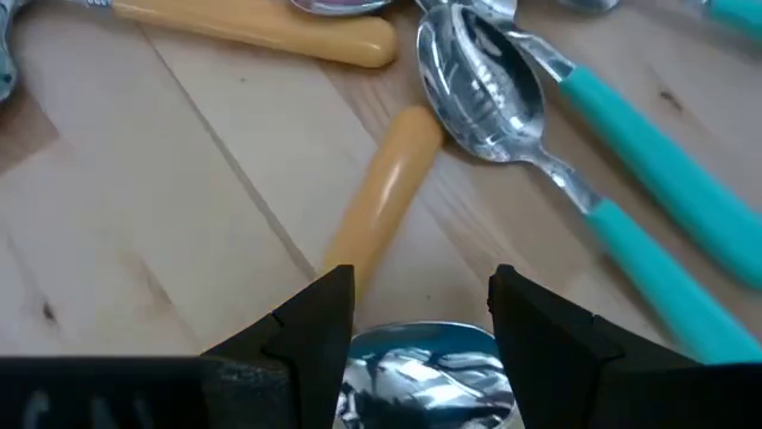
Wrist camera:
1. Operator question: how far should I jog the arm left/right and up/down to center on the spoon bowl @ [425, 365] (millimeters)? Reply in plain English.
To point right at the spoon bowl @ [425, 365], I need to shift 1 mm to the right and 21 mm down.
